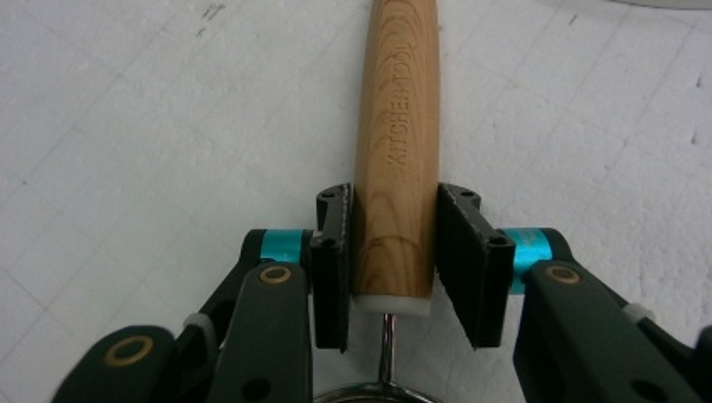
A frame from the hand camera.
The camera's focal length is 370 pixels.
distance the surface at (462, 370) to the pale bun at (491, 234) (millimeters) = no pale bun in view
range to the surface at (241, 270) (millimeters) = 76
